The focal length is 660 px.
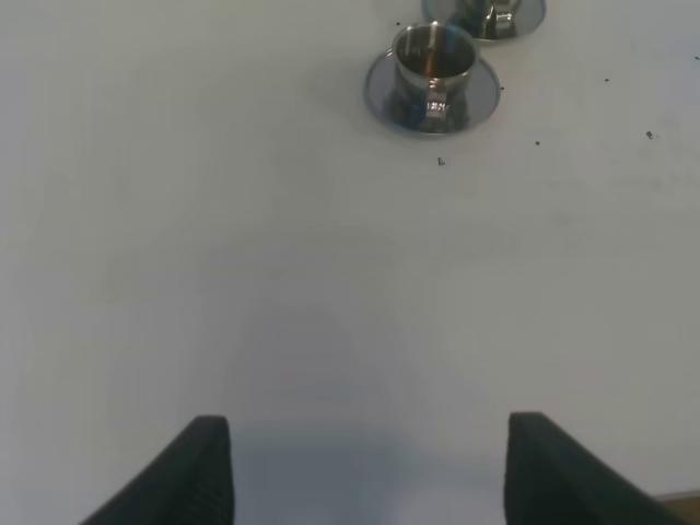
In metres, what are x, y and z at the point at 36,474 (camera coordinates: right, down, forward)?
(-0.156, 0.108, 0.335)

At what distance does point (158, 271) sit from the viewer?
1.301ft

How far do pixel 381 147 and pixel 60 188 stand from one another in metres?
0.209

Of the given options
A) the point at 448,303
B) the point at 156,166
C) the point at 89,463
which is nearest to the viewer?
the point at 89,463

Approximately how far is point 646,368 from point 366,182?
197mm

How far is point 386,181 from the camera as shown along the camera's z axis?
1.415ft

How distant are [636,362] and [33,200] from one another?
1.223ft

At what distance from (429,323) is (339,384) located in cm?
6.2

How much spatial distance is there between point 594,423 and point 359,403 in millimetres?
121

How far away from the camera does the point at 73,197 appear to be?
427mm

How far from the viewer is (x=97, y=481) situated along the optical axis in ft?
1.092

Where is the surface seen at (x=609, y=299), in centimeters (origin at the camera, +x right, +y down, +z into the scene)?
(15.0, 2.3, 38.4)

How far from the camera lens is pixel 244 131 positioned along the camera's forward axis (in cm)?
45.5

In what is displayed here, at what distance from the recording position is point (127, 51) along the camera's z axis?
0.498m

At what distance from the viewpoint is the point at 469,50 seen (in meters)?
0.450

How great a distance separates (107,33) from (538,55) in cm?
32.3

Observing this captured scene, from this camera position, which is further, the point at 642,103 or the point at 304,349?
the point at 642,103

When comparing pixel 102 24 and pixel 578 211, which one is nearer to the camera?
pixel 578 211

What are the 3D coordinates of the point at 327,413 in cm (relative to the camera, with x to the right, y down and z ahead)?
(-1.1, 8.1, 34.9)

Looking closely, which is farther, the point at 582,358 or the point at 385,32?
the point at 385,32

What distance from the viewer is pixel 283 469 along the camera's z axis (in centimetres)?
33.5

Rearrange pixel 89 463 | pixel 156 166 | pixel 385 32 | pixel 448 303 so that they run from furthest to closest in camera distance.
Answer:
pixel 385 32 > pixel 156 166 > pixel 448 303 > pixel 89 463

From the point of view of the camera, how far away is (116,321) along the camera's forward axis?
38.0 cm
